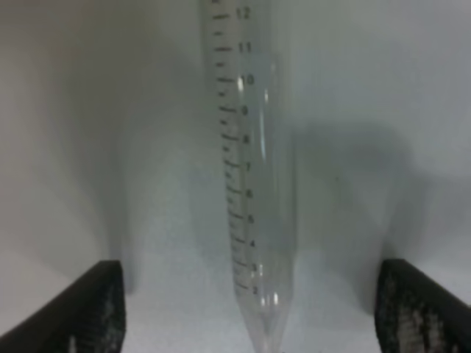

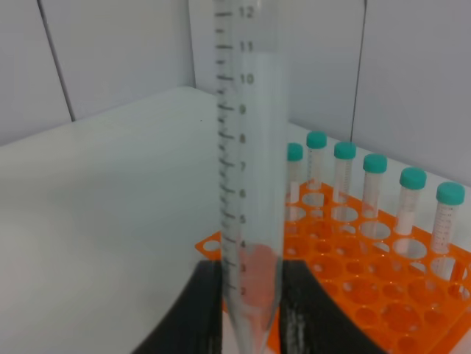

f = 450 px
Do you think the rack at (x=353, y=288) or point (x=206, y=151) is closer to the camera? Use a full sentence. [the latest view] Between the rack at (x=353, y=288) and point (x=206, y=151), the lens is nearest to the rack at (x=353, y=288).
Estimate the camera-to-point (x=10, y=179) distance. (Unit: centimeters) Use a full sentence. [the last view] The camera sees point (x=10, y=179) at a depth of 67.7 cm.
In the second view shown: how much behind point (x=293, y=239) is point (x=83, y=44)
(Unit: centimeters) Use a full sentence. Point (x=83, y=44) is more remote from the camera than point (x=293, y=239) by 32.8 cm.
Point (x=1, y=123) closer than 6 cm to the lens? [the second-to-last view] No
